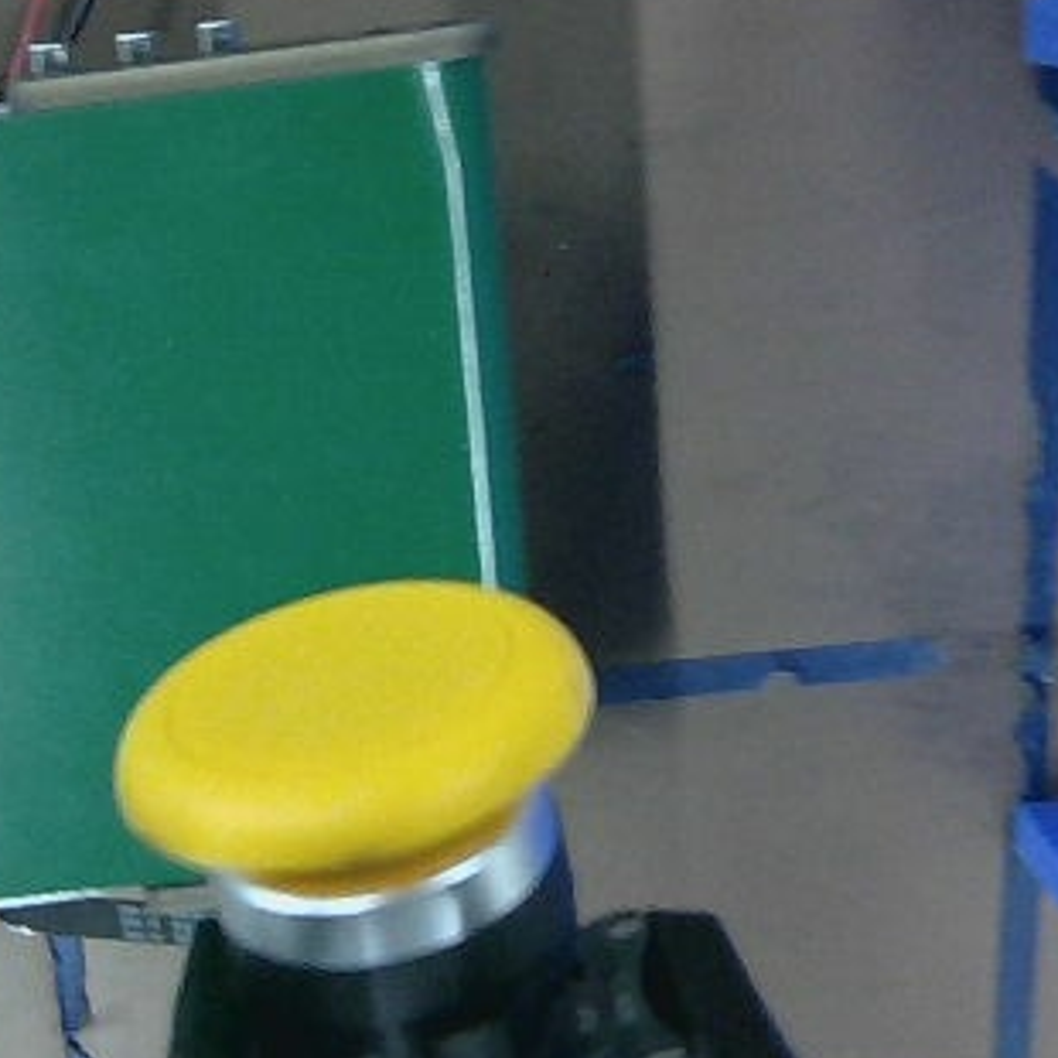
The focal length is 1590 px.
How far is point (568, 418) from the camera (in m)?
0.356
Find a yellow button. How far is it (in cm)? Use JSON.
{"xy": [366, 732], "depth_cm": 13.3}
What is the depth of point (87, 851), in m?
0.308
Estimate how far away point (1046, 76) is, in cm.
33.4
